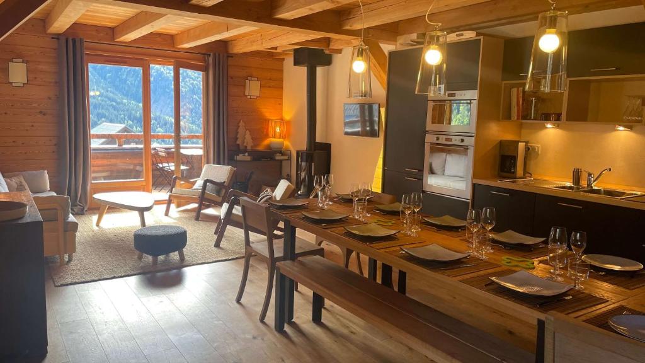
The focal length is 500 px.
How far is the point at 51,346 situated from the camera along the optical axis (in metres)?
2.98

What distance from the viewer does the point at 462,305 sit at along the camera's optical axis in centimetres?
382

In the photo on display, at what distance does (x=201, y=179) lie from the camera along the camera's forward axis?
7031 mm

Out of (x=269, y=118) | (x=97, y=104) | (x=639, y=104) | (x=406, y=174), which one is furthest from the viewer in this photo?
(x=269, y=118)

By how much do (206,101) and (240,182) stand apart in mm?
1389

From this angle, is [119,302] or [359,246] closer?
[359,246]

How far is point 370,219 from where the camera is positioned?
313 centimetres

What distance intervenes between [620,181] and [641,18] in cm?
125

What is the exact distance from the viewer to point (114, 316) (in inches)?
136

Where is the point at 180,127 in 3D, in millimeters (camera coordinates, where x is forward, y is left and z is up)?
(7531, 2155, 817)

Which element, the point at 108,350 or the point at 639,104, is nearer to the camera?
the point at 108,350

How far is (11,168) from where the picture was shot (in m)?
6.45

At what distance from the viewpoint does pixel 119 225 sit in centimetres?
608

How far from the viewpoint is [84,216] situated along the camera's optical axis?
6.61 m

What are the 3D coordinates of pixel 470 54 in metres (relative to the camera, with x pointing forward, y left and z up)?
(4.51, -1.34, 1.15)

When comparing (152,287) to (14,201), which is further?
(152,287)

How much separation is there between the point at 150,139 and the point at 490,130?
5.07m

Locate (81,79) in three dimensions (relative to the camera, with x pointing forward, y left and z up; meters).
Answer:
(6.61, 3.21, 1.36)

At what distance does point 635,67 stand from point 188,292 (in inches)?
147

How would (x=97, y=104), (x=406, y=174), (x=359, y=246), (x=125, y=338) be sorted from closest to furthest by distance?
(x=359, y=246), (x=125, y=338), (x=406, y=174), (x=97, y=104)

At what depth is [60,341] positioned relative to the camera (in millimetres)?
3059

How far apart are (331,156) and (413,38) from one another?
2395 mm

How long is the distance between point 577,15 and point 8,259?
14.5 ft
